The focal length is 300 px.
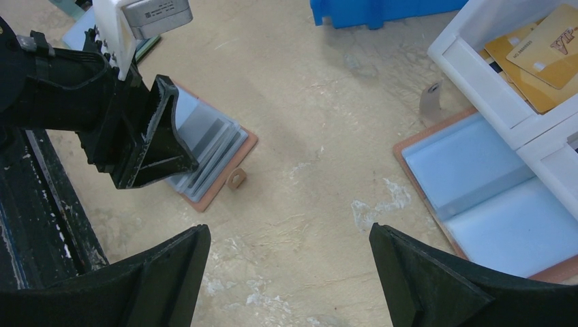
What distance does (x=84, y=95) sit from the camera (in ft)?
0.694

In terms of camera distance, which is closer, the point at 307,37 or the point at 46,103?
the point at 46,103

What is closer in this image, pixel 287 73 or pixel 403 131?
pixel 403 131

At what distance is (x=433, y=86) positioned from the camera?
26.1 cm

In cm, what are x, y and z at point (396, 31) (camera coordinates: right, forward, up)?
(11.5, 33.3, 15.4)

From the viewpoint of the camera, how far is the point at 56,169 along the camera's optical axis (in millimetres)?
392

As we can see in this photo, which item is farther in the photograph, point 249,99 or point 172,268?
point 249,99

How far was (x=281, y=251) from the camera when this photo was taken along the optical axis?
0.289m

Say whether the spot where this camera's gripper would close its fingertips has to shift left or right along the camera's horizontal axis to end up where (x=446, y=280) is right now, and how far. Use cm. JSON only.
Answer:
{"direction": "right", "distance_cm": 4.3}

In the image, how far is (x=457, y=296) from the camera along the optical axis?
0.073m

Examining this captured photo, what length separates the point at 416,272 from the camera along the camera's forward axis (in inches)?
3.82

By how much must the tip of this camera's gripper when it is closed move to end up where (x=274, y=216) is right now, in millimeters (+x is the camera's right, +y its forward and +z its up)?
(-18, 153, -24)

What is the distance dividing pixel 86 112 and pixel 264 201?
0.172m

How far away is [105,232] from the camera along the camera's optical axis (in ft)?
1.129

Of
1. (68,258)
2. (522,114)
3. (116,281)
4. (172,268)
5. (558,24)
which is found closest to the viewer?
(116,281)

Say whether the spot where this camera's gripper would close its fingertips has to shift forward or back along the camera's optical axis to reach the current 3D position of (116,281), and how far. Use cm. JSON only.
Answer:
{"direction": "back", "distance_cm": 7.3}

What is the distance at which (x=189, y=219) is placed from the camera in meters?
0.323

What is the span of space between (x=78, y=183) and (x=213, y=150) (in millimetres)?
202

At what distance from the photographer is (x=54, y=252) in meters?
0.348

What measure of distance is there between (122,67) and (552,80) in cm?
36.0

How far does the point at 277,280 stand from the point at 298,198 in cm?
8.1

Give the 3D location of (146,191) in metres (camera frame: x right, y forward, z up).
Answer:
(-0.174, 0.347, -0.028)

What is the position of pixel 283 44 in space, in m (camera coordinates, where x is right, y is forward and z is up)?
(-0.014, 0.364, 0.152)

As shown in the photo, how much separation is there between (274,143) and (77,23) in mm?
391

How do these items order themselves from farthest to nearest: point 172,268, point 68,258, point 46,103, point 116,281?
point 68,258, point 46,103, point 172,268, point 116,281

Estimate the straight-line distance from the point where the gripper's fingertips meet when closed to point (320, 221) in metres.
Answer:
0.146

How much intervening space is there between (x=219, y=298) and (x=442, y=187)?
0.234m
